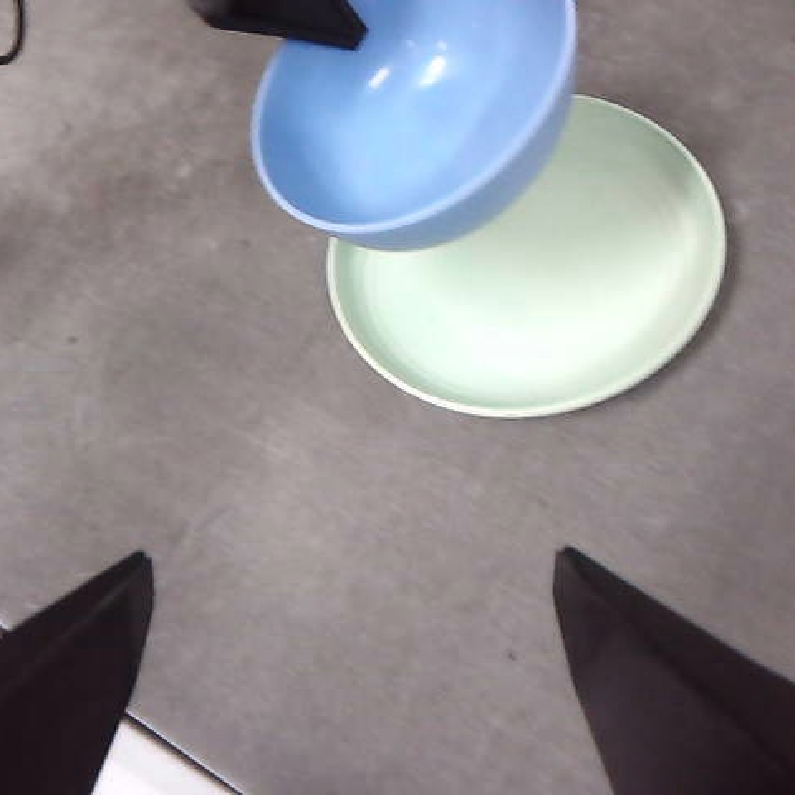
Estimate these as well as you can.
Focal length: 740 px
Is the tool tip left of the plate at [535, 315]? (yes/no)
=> Yes.
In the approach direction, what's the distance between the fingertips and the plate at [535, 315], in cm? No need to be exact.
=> 28 centimeters.
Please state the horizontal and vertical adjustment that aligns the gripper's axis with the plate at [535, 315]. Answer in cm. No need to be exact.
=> 10 centimeters right, 3 centimeters down.
